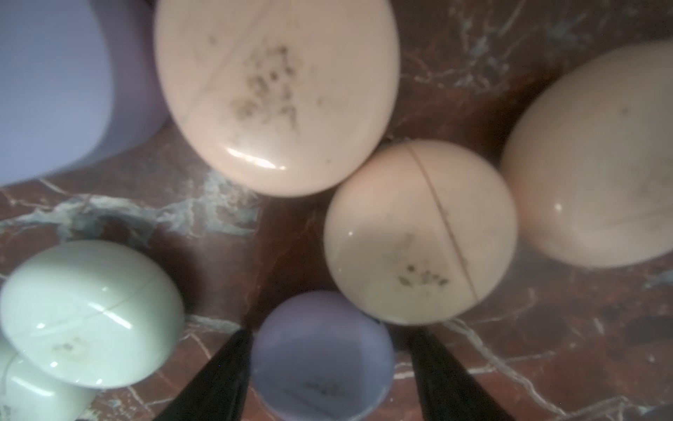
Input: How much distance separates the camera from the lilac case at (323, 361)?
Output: 7.4 cm
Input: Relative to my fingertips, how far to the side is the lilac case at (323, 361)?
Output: Left: 0.3 cm
